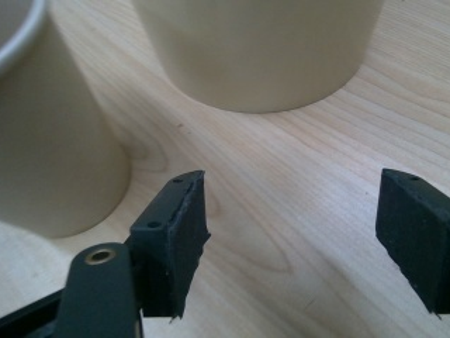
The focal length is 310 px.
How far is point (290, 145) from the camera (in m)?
0.156
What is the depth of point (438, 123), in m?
0.161
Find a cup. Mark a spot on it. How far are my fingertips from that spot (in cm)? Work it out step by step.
Where the fingertips would meet: at (289, 186), depth ≈ 11.2 cm
Cup: at (258, 55), depth ≈ 13.4 cm
Forward = object depth - fingertip depth = 13.4 - 11.2 = 2.2 cm
Right of the fingertips ≈ -1.2 cm
Down from the fingertips ≈ -5.6 cm
Distance = √(forward² + right² + down²) = √(2.2² + (-1.2)² + (-5.6)²) = 6.1 cm
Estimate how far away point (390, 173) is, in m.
0.089
